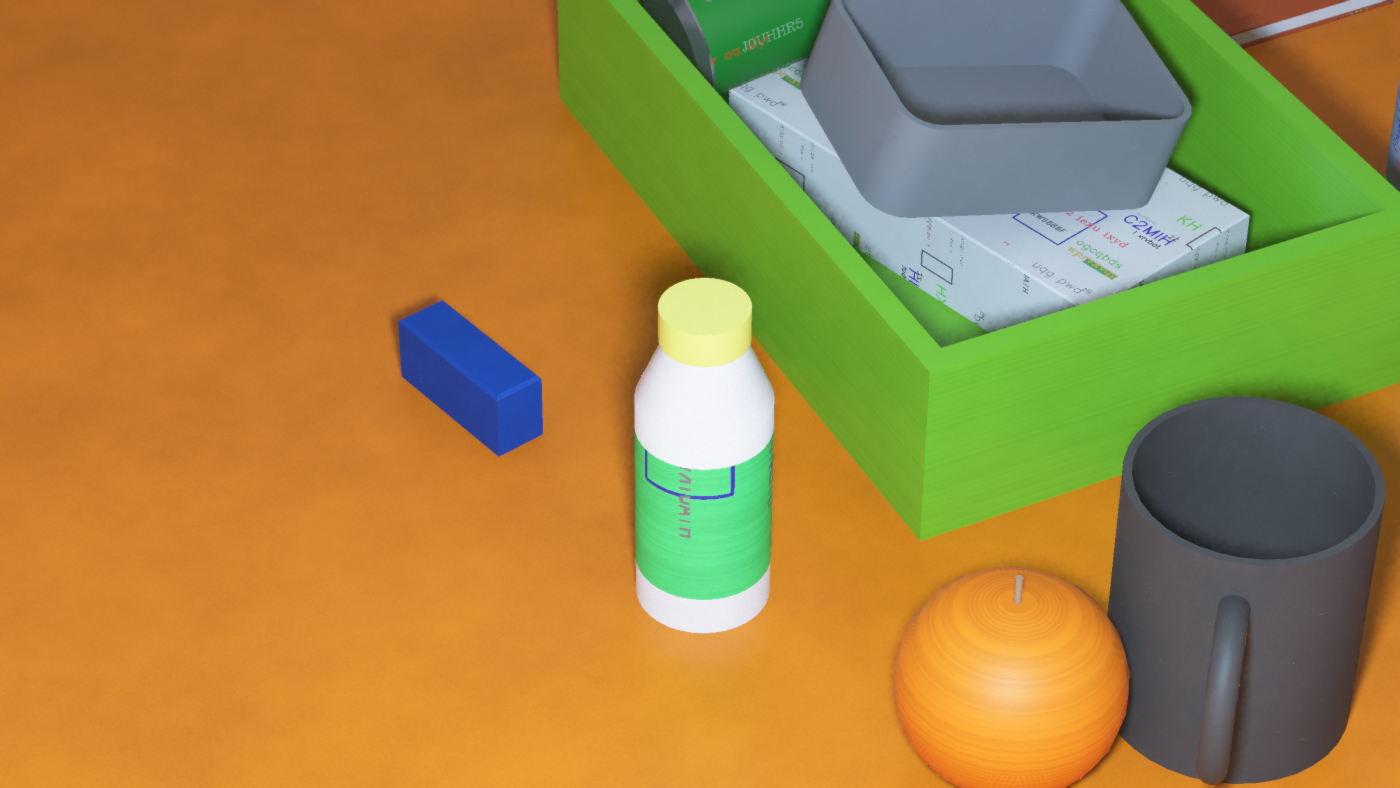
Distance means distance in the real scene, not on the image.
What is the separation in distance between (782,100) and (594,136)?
88 mm

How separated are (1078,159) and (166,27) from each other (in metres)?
0.41

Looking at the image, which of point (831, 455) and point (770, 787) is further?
point (831, 455)

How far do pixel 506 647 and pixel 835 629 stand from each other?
0.11 m

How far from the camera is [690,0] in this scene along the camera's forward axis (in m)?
1.37

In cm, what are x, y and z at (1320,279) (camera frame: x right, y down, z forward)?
(21.7, -4.0, 126.5)

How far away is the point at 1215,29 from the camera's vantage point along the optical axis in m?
1.36

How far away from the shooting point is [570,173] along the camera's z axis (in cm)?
141.8

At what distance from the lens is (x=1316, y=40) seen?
1.49 m

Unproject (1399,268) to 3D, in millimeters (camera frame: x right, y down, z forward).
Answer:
(248, -45, 1281)

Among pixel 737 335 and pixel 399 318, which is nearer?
pixel 737 335

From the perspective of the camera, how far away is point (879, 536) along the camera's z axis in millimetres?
1251

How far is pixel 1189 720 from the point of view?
114.7 cm

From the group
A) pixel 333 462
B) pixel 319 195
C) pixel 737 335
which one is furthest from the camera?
pixel 319 195

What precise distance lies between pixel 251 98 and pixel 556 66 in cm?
12.5

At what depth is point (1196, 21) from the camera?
1.37 meters

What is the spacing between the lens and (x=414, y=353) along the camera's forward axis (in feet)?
4.27
